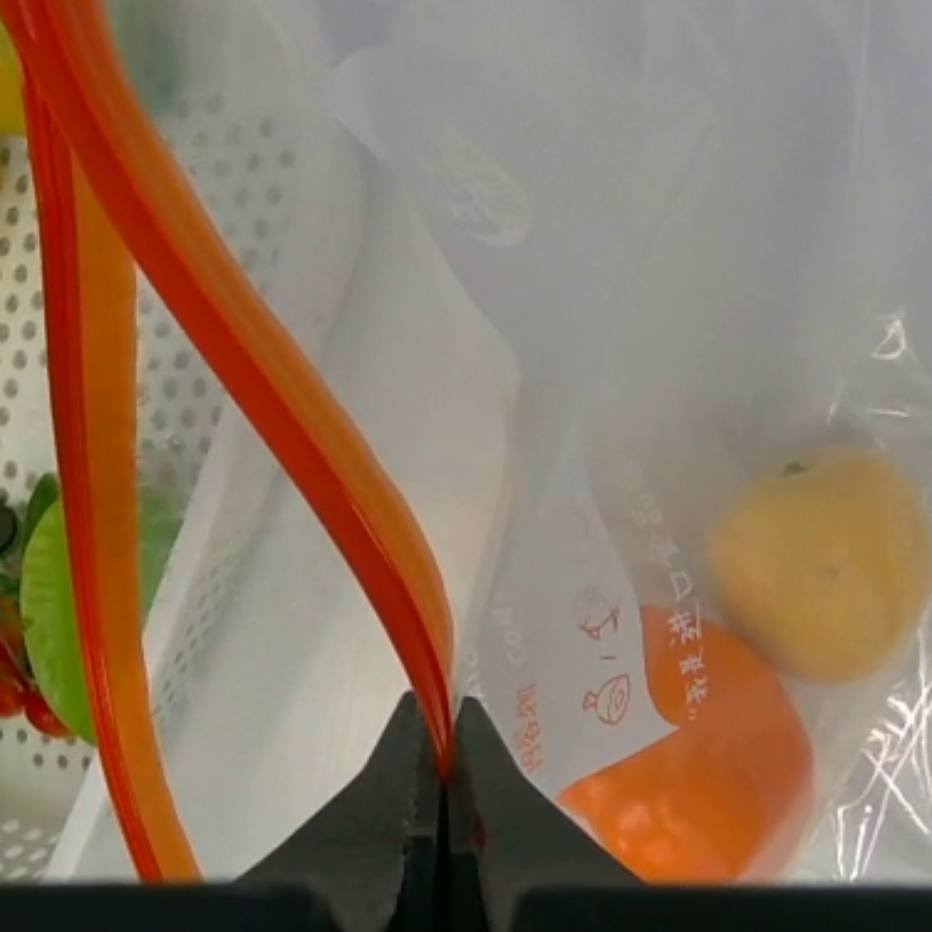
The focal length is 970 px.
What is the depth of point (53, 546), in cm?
32.6
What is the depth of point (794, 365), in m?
0.29
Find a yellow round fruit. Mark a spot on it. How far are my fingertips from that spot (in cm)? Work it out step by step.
Where the fingertips would meet: at (442, 715), depth ~ 14.9 cm
Yellow round fruit: at (821, 553), depth ~ 28.9 cm
Ahead = object depth - fingertip depth = 28.9 - 14.9 = 14.0 cm
Right of the fingertips ~ 11.1 cm
Down from the fingertips ~ -3.0 cm
Total distance = sqrt(ahead**2 + right**2 + down**2) = sqrt(14.0**2 + 11.1**2 + (-3.0)**2) = 18.1 cm
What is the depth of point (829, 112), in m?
0.28
